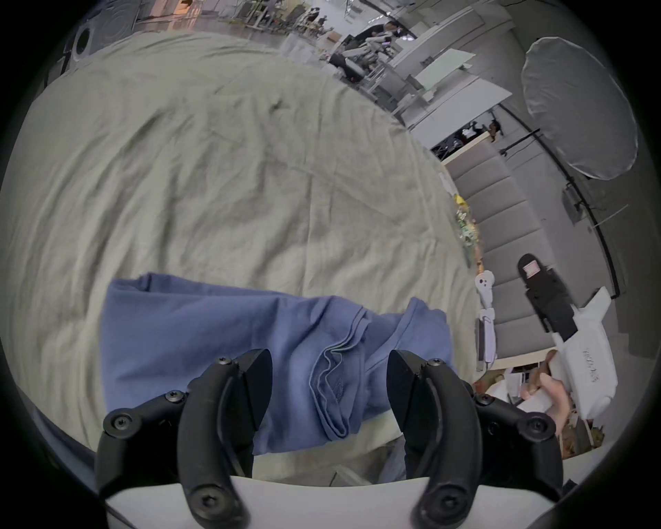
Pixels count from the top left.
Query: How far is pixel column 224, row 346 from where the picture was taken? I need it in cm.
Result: 13.3 centimeters, roughly.
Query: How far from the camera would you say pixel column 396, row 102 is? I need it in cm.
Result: Roughly 349.9 centimeters from the viewpoint.
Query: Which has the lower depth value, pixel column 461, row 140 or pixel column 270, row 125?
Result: pixel column 270, row 125
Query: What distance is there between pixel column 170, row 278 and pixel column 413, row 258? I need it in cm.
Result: 37.7 centimeters
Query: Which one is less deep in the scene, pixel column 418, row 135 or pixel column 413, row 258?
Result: Pixel column 413, row 258 is nearer the lens.
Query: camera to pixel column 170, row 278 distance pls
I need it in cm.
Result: I'd estimate 12.3 centimeters.
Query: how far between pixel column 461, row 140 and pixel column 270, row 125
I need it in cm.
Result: It comes to 394.5 centimeters.
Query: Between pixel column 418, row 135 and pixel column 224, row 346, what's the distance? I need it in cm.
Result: Close to 355.3 centimeters.
